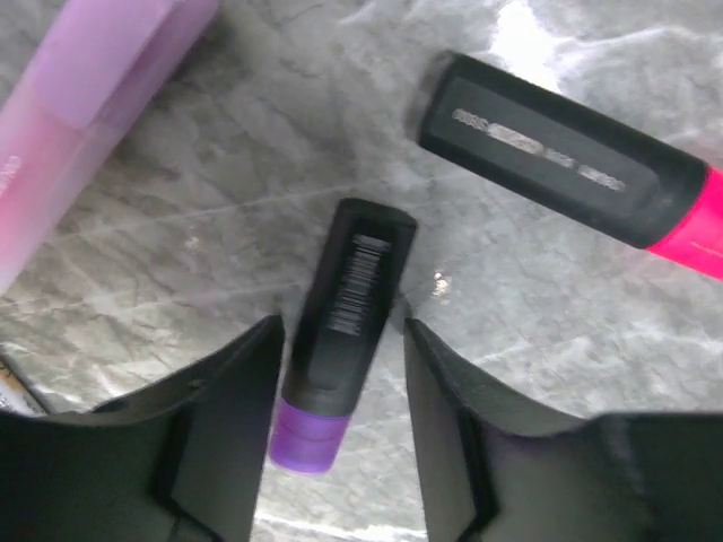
For the spot at (408, 460) and the spot at (513, 396), which is farther from the camera?
(1) the spot at (408, 460) (2) the spot at (513, 396)
Answer: 1
What's the camera-distance offset of the spot at (34, 350) beyond the spot at (677, 192)?
(1) 23 mm (2) 12 mm (3) 44 mm
Answer: 3
Is the distance from the camera to the spot at (271, 359) smaller than the distance from the camera to the spot at (679, 381)?
(1) No (2) Yes
Answer: 2
What's the z-distance of the spot at (64, 50) from the camera?
(1) 13 mm (2) 25 mm (3) 94 mm (4) 49 mm
Answer: 3
Determine the distance from the spot at (513, 396) to the spot at (679, 381).
(1) 130 mm (2) 257 mm
Answer: 1
What distance separates the spot at (34, 350) from the spot at (64, 50)?
(1) 112 mm (2) 53 mm
Answer: 1
